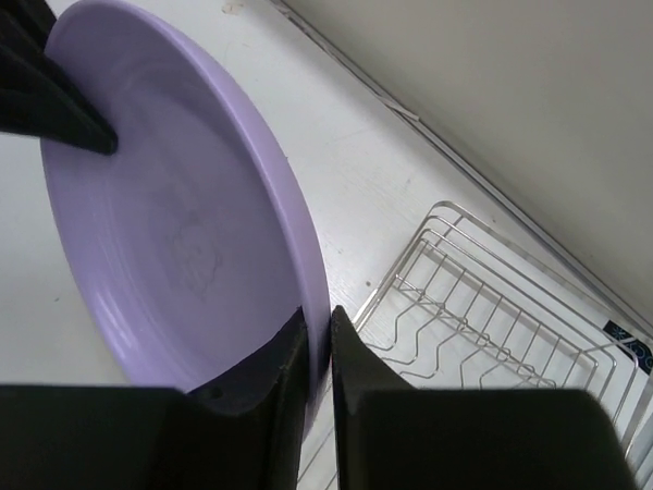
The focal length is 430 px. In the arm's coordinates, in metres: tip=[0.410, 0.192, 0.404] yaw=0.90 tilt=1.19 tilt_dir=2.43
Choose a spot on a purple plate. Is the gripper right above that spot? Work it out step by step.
Purple plate: at (188, 233)
Where the gripper would land: (321, 315)
Error right in the image ~ -0.060 m
Error up in the image ~ 0.045 m
Image right, in the arm's axes = (cos(yaw), sin(yaw)) = (cos(0.90), sin(0.90)) = (0.622, 0.783)
Image up, in the arm's axes = (-sin(yaw), cos(yaw)) = (-0.783, 0.622)
Move = error right * image right + error up * image up = -0.060 * (0.622, 0.783) + 0.045 * (-0.783, 0.622) = (-0.073, -0.019) m
Goal = tip + move = (0.410, 0.192) + (-0.073, -0.019) = (0.337, 0.173) m
Distance to move = sqrt((-0.073)**2 + (-0.019)**2) = 0.075 m
Lined up (within 0.02 m)? 0.075 >= 0.02, so no
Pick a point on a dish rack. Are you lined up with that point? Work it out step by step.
Dish rack: at (466, 313)
Where the gripper would land: (321, 315)
Error right in the image ~ 0.214 m
Error up in the image ~ 0.081 m
Image right, in the arm's axes = (cos(yaw), sin(yaw)) = (cos(0.90), sin(0.90)) = (0.622, 0.783)
Image up, in the arm's axes = (-sin(yaw), cos(yaw)) = (-0.783, 0.622)
Move = error right * image right + error up * image up = 0.214 * (0.622, 0.783) + 0.081 * (-0.783, 0.622) = (0.070, 0.218) m
Goal = tip + move = (0.410, 0.192) + (0.070, 0.218) = (0.480, 0.410) m
Distance to move = sqrt(0.070**2 + 0.218**2) = 0.229 m
Lined up (within 0.02 m)? 0.229 >= 0.02, so no
